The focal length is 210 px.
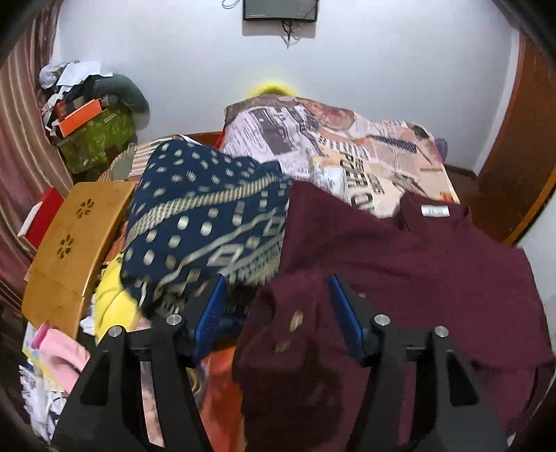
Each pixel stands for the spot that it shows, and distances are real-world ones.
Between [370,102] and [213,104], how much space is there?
1.008 meters

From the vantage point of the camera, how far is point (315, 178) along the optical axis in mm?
417

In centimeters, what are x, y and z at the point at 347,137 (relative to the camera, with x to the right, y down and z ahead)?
(19.5, -24.6, 54.6)

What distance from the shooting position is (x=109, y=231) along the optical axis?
39.2 centimetres

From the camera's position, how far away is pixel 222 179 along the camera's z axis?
21.4 cm

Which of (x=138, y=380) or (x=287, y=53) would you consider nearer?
(x=138, y=380)

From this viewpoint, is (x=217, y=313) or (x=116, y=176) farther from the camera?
(x=116, y=176)

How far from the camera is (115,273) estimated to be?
0.254m

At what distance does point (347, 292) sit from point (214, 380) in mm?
252

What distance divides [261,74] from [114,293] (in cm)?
125.8

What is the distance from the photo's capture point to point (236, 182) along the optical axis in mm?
220

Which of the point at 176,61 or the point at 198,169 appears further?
the point at 176,61

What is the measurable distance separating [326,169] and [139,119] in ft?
4.568

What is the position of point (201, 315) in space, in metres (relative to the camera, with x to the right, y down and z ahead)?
(-0.031, 0.037, 0.077)

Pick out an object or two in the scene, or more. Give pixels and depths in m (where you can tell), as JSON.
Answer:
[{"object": "wooden lap table", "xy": [76, 243]}, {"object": "navy patterned cloth", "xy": [208, 215]}, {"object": "newspaper-print blanket", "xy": [330, 146], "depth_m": 0.502}, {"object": "maroon shirt", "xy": [417, 264]}]

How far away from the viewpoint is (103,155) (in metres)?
0.837

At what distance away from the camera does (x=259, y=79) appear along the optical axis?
3.409 ft

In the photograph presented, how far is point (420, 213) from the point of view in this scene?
285mm
